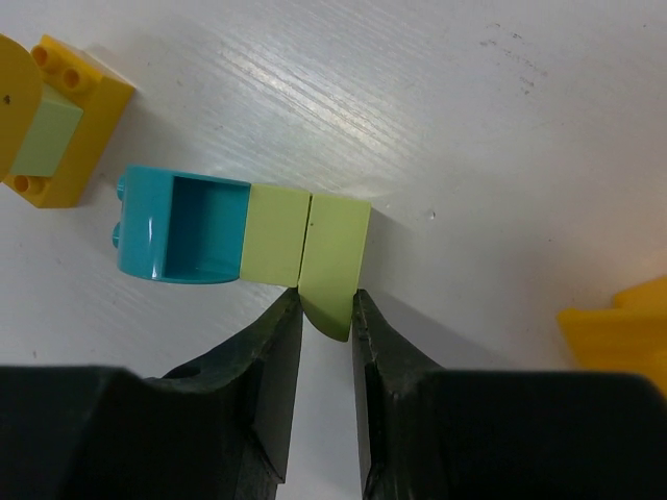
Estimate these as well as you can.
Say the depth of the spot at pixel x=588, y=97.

About 14 centimetres

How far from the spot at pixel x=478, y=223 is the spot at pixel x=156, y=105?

About 14 centimetres

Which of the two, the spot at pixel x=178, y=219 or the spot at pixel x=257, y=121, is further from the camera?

The spot at pixel x=257, y=121

